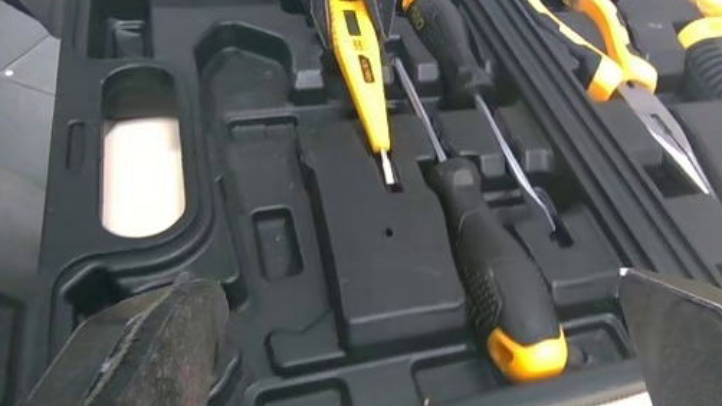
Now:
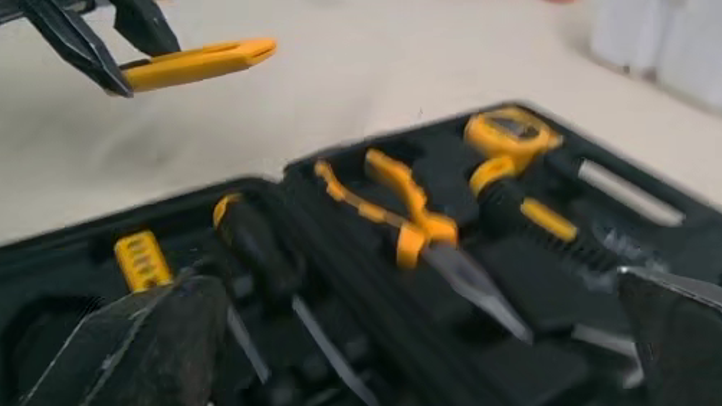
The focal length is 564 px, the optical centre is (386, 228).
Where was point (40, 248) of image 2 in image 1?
out of view
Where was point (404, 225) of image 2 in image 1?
[603, 57]
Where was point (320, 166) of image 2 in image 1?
out of view
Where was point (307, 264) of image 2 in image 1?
[495, 67]
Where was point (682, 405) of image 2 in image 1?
on the gripper
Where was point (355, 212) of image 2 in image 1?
[553, 31]
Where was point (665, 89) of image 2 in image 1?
out of view
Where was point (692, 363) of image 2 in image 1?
on the gripper
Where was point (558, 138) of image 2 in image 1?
out of view
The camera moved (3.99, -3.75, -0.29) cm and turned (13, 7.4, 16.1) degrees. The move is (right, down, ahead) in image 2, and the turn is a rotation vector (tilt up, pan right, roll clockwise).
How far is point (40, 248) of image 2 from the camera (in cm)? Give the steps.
Match in image 1: out of view, so can't triangulate
Depth ≈ 26.9 cm
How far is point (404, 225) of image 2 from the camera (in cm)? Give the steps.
Match in image 1: (603, 57)
Lens distortion: small
With the camera's turn undone = (603, 57) rotated by (-13, -7.4, -16.1) degrees = (482, 153)
Disparity in x = 482 − 404 = 78 px
Pixels from centre = 482 − 386 = 96 px
Depth = (focal length × move right − pixels from centre × move ahead) ÷ disparity = (564 × 3.99 − 96 × (-0.29)) ÷ 78 = (2250.36 − (-27.84)) ÷ 78 = 2278.2 ÷ 78 = 29.2 cm
